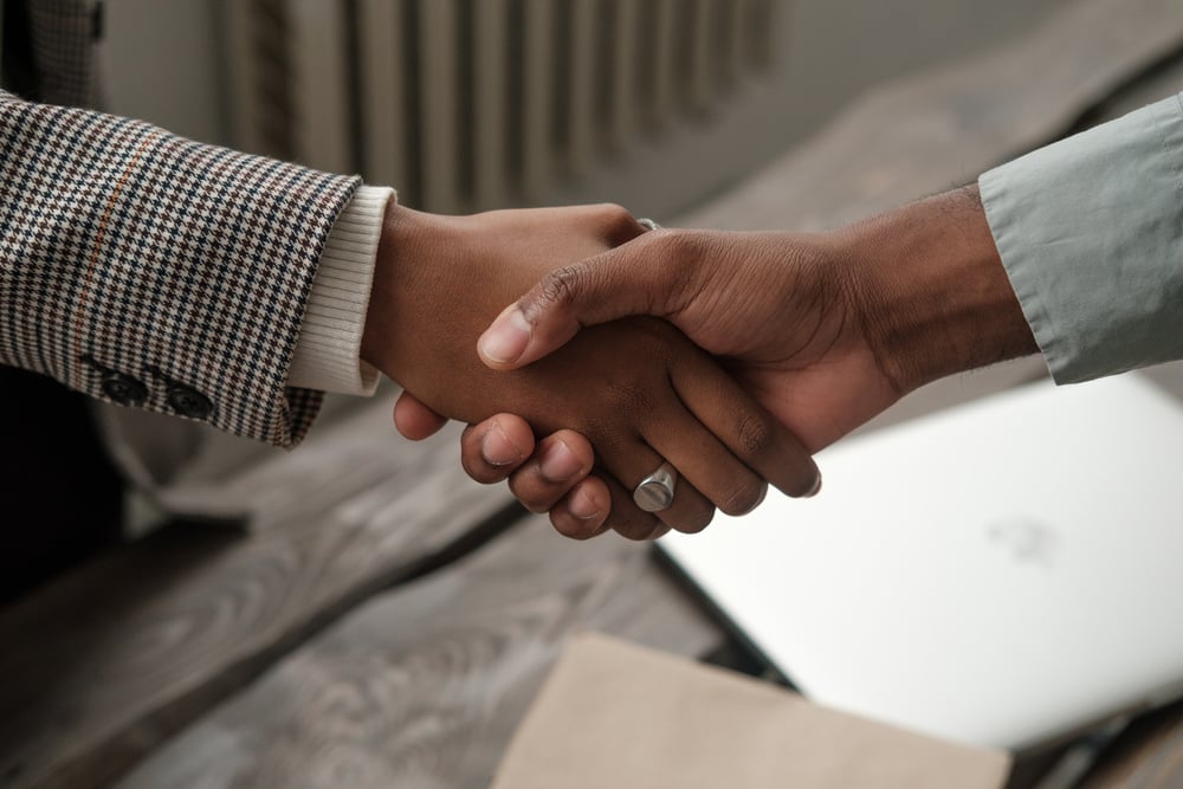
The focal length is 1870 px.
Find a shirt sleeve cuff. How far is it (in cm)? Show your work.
Pixel: (342, 302)
Edge pixels: (323, 389), (366, 186)
Size in pixels = sqrt((366 - 323)^2 + (389 - 186)^2) = 208 px
True size: about 7.3 cm
Distance from the camera = focal length * true size / size in pixels = 1870 * 7.3 / 208 = 65.6 cm
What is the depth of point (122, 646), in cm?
67.7
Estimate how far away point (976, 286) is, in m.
0.679
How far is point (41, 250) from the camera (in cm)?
62.8
